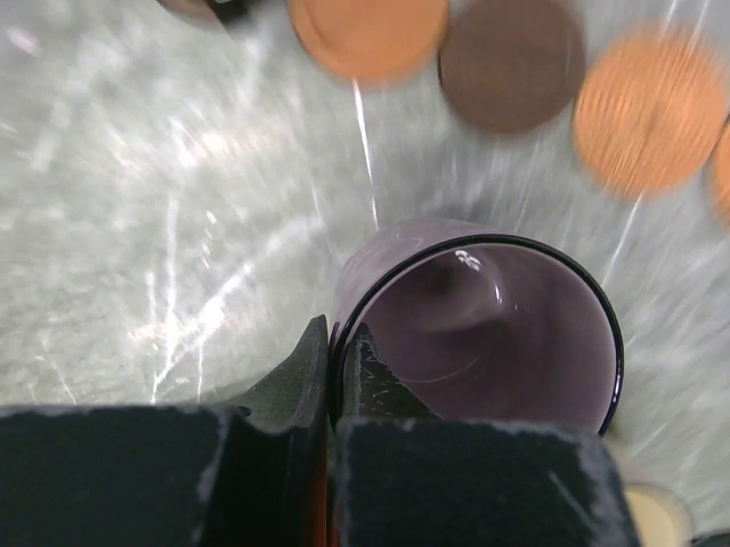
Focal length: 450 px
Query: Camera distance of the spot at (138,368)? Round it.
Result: 30 cm.
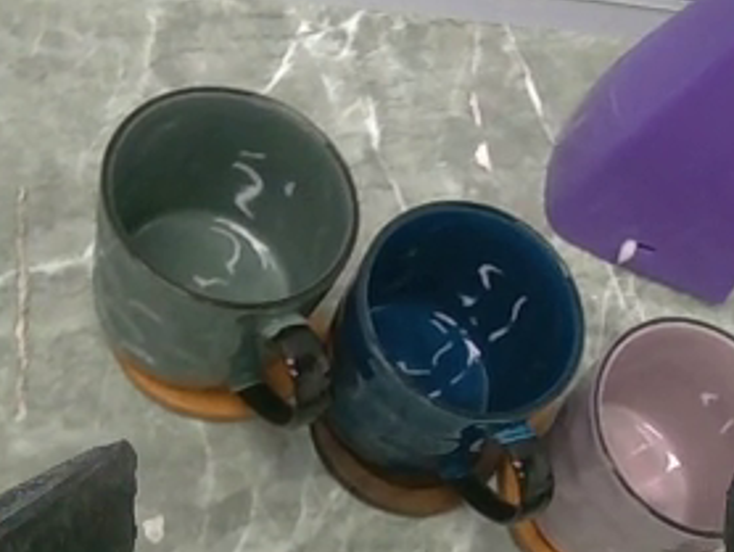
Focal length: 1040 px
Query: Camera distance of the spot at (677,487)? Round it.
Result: 44 cm.
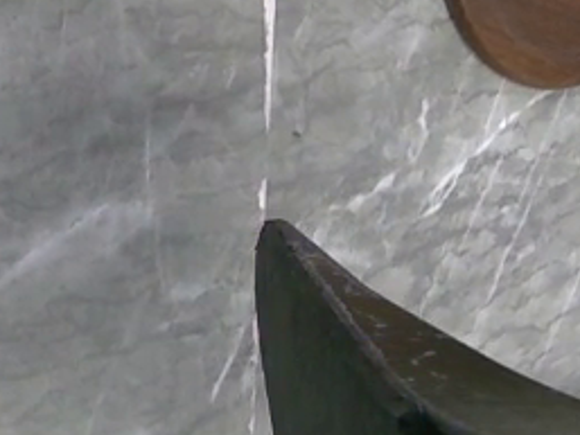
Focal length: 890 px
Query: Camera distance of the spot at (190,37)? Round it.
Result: 23 cm.
